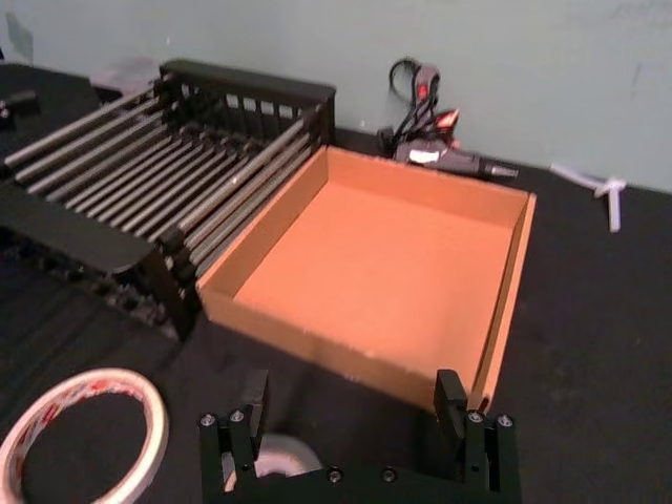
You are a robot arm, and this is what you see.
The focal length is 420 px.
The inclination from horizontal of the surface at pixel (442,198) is 86°.
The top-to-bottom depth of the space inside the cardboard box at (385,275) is 3.7 cm.
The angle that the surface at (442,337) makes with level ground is 1°.
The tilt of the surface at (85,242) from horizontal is 2°.
